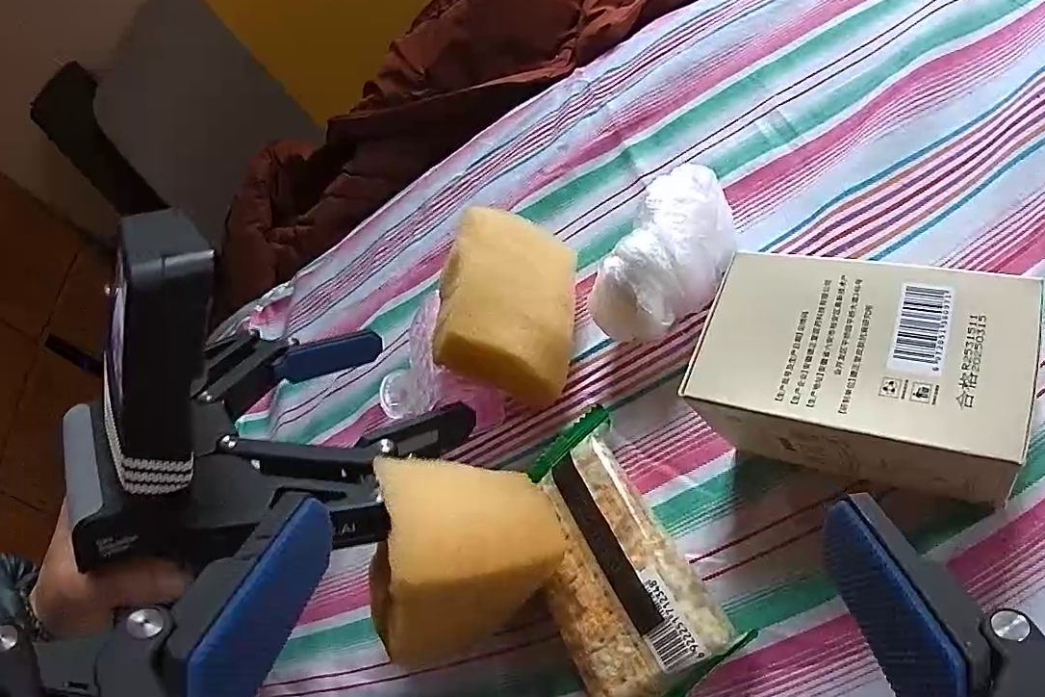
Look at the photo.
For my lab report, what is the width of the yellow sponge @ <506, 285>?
Roughly 5.4 cm
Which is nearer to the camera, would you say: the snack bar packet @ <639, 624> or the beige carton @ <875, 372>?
The beige carton
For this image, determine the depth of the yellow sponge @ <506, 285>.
Roughly 22.9 cm
